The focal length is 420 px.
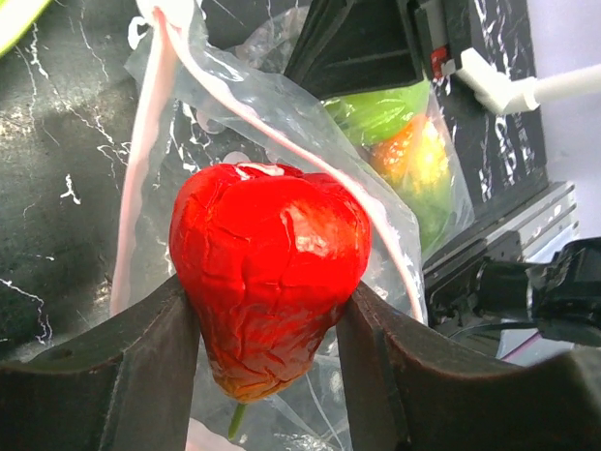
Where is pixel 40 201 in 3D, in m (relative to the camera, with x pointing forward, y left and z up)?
(0.201, 0.131, 0.012)

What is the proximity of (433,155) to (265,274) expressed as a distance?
0.244m

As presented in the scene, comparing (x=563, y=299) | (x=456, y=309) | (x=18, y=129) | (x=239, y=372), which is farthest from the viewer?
(x=456, y=309)

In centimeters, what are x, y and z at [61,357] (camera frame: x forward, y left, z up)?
(6.8, 4.1, -2.2)

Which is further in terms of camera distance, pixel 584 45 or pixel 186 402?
pixel 584 45

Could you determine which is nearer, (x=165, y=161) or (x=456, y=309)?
(x=165, y=161)

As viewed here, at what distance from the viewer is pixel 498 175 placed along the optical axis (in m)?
0.517

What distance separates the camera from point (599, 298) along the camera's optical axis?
1.148 ft

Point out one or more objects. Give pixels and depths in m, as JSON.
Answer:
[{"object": "red fruit", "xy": [266, 263], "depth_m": 0.105}]

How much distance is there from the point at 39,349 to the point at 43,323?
13 millimetres

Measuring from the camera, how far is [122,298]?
22.6 centimetres

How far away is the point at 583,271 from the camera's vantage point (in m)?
0.375

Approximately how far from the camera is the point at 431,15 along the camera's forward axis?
0.191 meters

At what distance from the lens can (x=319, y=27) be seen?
216 mm

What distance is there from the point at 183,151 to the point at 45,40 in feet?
0.294

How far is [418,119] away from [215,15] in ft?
0.490

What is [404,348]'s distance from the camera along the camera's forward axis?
0.258 ft

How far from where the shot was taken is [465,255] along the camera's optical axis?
0.466 meters
